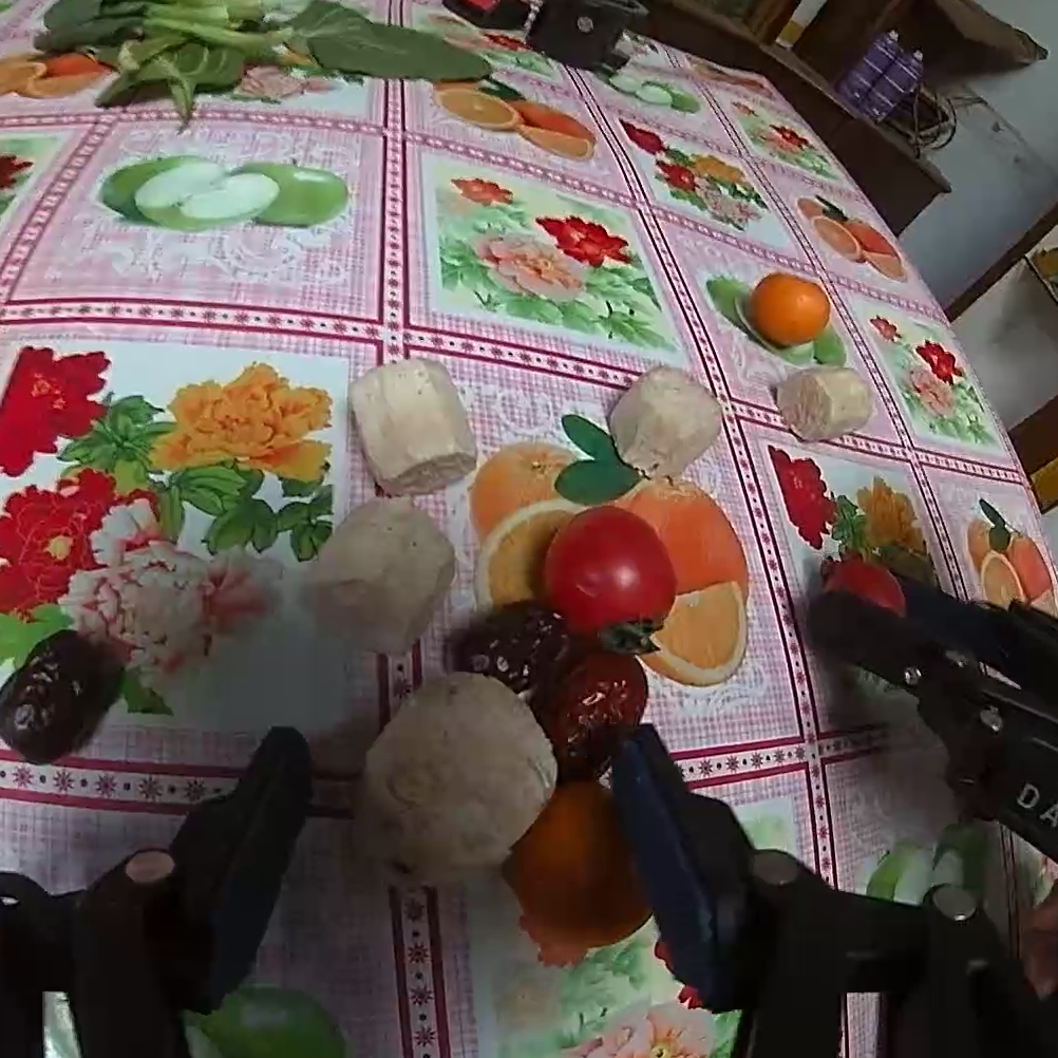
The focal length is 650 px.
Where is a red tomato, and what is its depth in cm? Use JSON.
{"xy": [610, 580], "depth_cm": 13.5}
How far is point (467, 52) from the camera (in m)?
0.291
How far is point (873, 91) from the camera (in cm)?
85.7
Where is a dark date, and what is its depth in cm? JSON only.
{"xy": [53, 703], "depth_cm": 9.9}
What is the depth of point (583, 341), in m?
0.202
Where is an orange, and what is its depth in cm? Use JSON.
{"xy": [786, 308], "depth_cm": 22.7}
